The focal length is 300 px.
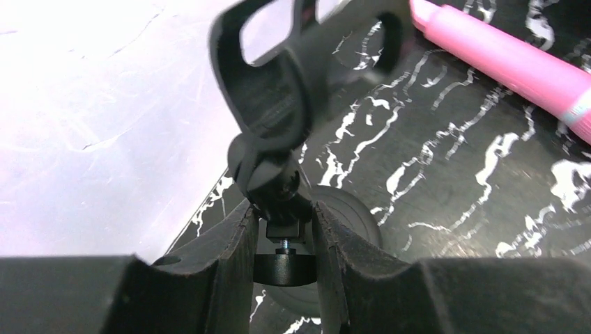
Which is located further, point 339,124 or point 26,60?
point 339,124

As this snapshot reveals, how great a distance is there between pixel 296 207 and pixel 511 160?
223 mm

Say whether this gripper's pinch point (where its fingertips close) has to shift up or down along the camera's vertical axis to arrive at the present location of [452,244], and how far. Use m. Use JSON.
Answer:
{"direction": "down", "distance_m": 0.043}

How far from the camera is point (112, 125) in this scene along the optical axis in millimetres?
223

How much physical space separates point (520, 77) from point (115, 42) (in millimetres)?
302

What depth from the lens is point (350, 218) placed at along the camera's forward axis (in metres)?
0.26

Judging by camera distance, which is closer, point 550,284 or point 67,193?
point 550,284

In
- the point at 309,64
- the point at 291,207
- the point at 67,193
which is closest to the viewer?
the point at 309,64

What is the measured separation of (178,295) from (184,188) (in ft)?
0.93

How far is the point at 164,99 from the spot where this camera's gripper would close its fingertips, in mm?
159

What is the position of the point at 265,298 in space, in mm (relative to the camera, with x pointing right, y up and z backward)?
(-22, -119, -279)

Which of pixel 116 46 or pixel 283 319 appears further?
pixel 283 319

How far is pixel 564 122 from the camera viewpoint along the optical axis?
0.758 feet

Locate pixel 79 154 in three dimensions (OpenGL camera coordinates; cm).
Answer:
(-15.1, 1.1, -21.5)

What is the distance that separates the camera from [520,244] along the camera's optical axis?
0.23 meters

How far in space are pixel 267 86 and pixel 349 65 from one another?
250 millimetres

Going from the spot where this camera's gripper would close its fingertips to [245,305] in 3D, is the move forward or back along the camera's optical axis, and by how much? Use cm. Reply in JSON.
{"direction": "back", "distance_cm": 5.9}

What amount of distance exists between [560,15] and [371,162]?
210 mm

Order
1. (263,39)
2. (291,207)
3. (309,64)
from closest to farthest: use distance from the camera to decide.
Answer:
(309,64)
(291,207)
(263,39)

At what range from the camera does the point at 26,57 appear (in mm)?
165

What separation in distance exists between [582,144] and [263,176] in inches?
10.87

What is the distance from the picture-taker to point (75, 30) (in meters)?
0.18

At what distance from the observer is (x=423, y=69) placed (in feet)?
0.95

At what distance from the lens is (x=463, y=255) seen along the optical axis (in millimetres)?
240

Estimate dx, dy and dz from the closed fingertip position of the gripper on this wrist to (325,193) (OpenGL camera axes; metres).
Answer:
(0.033, -0.003, -0.118)

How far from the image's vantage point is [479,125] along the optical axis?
26.2 centimetres

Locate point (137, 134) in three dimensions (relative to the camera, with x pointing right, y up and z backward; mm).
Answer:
(-124, 29, -244)
